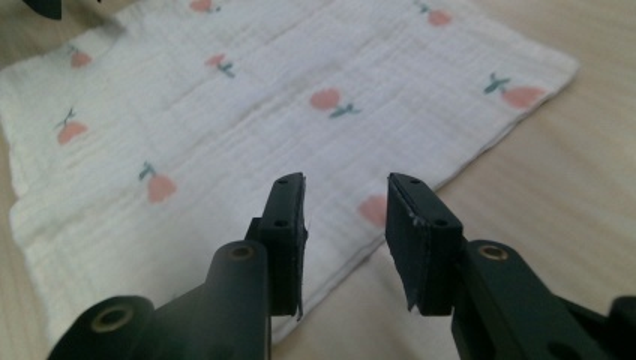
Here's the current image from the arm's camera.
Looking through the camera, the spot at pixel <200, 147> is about 17.3 cm away.
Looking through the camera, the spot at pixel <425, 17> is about 20.5 cm away.
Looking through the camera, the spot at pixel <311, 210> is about 14.6 cm away.
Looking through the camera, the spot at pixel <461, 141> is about 15.5 cm away.
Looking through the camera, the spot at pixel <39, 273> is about 14.7 cm away.
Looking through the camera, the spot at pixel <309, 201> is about 14.8 cm away.
